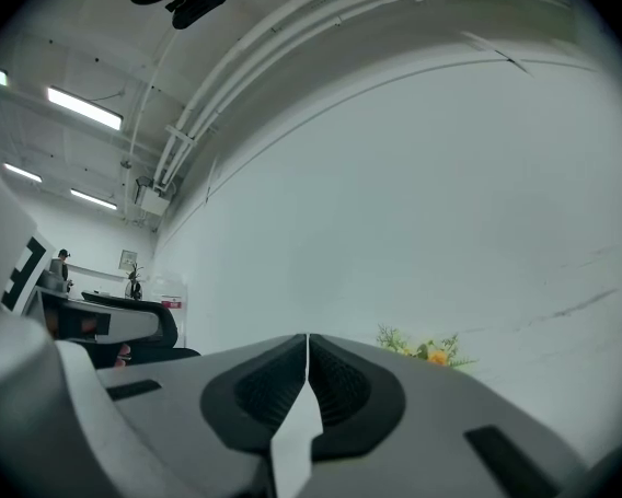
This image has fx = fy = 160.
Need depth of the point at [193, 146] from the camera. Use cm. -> 143.0
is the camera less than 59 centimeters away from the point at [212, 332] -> Nope
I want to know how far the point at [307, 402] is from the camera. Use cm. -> 42.8
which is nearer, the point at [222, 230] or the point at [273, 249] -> point at [273, 249]
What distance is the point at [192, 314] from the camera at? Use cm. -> 105.6
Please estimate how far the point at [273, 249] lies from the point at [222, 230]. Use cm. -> 57.1
